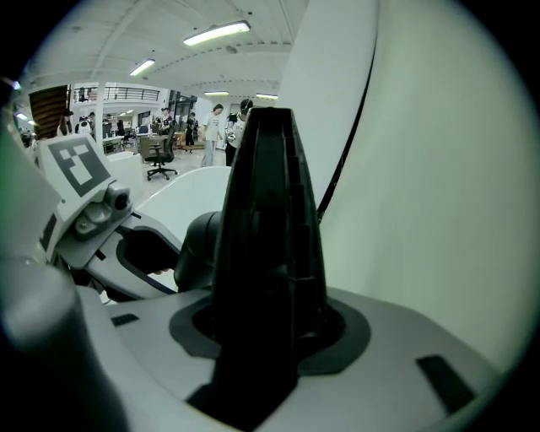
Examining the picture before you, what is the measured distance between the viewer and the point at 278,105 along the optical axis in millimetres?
264

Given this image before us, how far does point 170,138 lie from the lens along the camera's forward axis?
1.747 metres

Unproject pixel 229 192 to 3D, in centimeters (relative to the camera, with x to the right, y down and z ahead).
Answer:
(-2.7, -1.6, 7.8)

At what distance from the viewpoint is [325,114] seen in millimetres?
240

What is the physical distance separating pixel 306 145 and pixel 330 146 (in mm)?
58

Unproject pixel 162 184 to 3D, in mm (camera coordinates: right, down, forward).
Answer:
(-2034, -623, 1911)

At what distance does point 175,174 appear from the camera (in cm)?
235.7

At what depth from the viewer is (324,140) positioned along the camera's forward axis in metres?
0.268

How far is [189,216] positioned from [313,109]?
968mm

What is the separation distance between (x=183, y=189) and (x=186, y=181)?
2.82 inches

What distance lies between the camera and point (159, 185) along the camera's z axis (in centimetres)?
187.2

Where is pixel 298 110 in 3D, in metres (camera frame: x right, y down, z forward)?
(0.067, -0.264, 0.256)

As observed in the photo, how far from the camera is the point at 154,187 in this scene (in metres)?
1.769

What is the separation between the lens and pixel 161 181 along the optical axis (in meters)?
1.974

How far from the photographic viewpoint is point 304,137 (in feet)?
0.919

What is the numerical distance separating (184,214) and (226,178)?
44.9 centimetres
